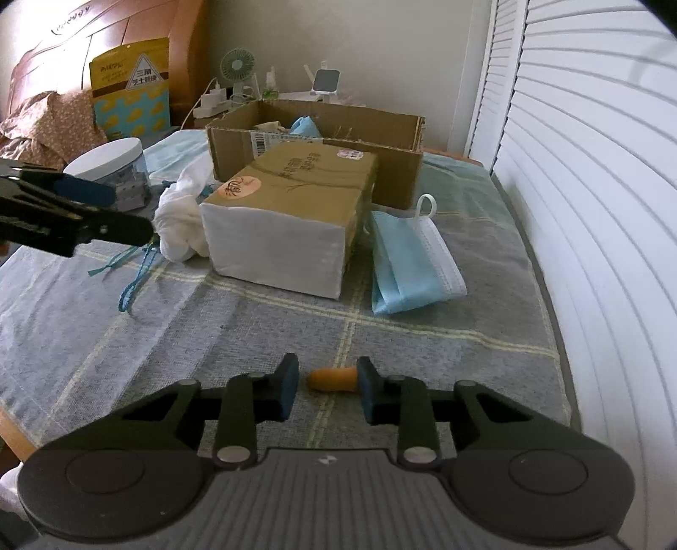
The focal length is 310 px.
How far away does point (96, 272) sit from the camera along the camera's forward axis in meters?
0.22

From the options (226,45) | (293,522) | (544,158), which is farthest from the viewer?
(226,45)

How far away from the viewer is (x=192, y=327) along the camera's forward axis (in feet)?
0.61

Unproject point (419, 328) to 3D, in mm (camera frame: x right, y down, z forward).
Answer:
(56, 23, 192)

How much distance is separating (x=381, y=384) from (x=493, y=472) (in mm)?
55

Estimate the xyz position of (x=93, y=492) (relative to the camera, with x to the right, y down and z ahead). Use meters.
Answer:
(-0.041, 0.035, 0.035)

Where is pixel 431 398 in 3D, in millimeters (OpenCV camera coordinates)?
(30, 32, 88)

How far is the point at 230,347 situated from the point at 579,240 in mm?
275

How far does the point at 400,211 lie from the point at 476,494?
0.28 metres

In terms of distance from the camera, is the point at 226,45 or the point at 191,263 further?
the point at 226,45

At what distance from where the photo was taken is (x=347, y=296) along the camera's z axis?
0.693 ft

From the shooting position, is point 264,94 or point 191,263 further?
point 264,94

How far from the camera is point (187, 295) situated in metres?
0.20

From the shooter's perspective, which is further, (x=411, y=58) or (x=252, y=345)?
(x=411, y=58)

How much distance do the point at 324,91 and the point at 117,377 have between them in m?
0.78

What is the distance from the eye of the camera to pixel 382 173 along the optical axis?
0.28 metres

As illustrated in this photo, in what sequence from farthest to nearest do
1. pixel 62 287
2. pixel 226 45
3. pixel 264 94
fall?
pixel 226 45 → pixel 264 94 → pixel 62 287

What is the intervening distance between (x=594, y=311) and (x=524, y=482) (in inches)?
7.74

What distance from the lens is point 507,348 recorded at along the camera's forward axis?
0.18 metres

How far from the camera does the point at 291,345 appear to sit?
18.2 cm

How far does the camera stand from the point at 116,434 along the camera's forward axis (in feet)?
0.17

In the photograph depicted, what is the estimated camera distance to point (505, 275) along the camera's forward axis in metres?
0.23

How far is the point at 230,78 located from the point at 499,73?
2.285 ft
